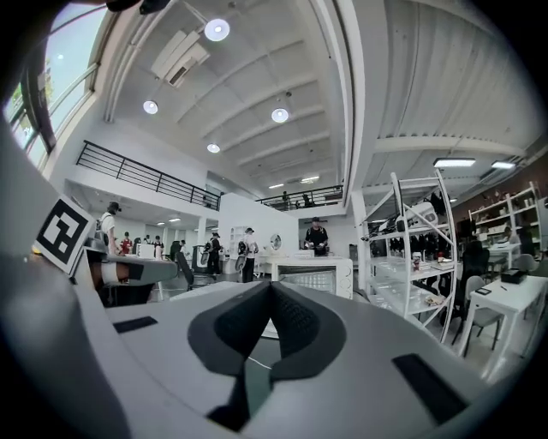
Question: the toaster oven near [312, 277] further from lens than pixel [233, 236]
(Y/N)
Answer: N

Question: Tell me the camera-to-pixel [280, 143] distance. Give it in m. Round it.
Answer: 5.3m

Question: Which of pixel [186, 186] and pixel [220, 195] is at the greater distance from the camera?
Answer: pixel [220, 195]

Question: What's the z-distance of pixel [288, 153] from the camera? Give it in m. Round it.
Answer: 5.8m

